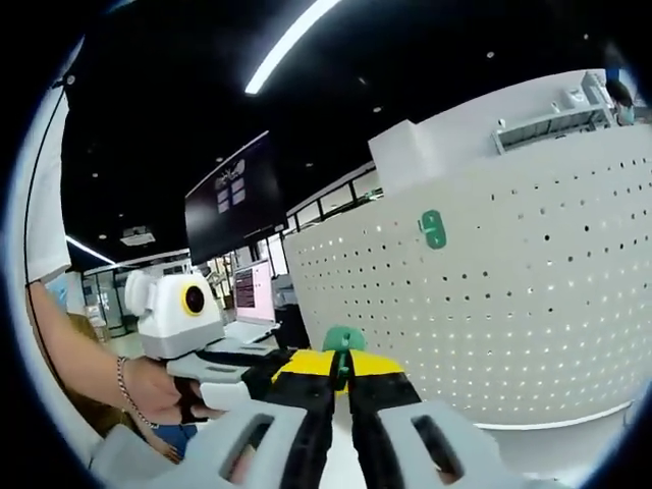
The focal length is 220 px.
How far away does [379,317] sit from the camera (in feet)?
1.032

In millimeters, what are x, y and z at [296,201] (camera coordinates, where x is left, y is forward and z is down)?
(968, 4966, -1161)

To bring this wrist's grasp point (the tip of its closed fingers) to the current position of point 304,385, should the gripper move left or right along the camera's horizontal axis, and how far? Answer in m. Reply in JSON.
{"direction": "left", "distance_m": 0.024}

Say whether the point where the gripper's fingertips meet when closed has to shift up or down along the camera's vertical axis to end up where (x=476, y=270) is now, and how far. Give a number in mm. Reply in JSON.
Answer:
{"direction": "up", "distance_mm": 33}

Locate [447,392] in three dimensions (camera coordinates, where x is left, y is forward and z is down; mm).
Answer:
(-163, 236, 212)

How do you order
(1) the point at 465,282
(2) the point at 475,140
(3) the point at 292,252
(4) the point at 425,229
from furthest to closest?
(2) the point at 475,140, (3) the point at 292,252, (4) the point at 425,229, (1) the point at 465,282

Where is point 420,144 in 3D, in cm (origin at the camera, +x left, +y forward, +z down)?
(-107.2, 241.1, -137.7)

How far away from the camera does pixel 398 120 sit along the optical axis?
8.521ft

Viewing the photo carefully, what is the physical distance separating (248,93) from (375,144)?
1966 millimetres

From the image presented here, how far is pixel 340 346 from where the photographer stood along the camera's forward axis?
0.377 ft

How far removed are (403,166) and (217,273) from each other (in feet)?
13.751

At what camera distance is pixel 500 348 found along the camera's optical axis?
0.180m

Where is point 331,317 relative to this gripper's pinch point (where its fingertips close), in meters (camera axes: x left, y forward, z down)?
(0.023, 0.273, 0.074)

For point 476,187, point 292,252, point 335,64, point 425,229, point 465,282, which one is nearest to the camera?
point 476,187

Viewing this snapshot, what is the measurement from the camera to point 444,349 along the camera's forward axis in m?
0.238

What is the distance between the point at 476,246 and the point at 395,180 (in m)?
2.746

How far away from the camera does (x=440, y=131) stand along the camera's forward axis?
2257 millimetres

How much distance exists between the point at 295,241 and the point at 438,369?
0.358m

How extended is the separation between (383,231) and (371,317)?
0.139 m

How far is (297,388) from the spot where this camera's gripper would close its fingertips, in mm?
68

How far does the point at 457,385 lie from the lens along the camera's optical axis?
0.735ft

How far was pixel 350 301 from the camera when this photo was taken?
354mm

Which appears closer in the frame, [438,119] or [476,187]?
[476,187]

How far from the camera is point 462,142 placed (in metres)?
2.079

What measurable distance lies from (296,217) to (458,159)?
4.019 metres

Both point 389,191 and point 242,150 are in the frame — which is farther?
point 389,191

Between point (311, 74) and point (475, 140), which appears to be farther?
point (475, 140)
